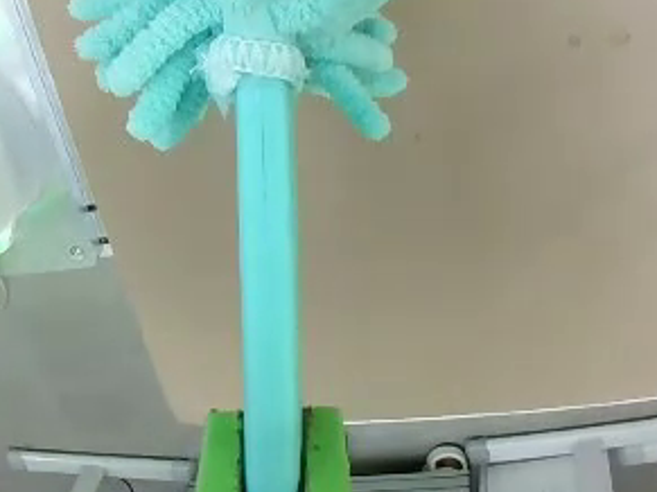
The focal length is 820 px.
Query: Are the camera and the point at (215, 10) less than 200 mm apart? (yes/no)
Result: Yes.
Query: In this image, which is closer: the point at (73, 211) or the point at (445, 95)?
Result: point at (445, 95)
Query: Estimate the distance from the camera to the point at (615, 475). I need it in millimeters. Number only.
Result: 1469
Query: Depth estimate for the point at (161, 64), please. I need it in millimeters. Number only.
Result: 138
Query: Which is more close to camera, the point at (62, 418) or the point at (263, 299)?
Result: point at (263, 299)
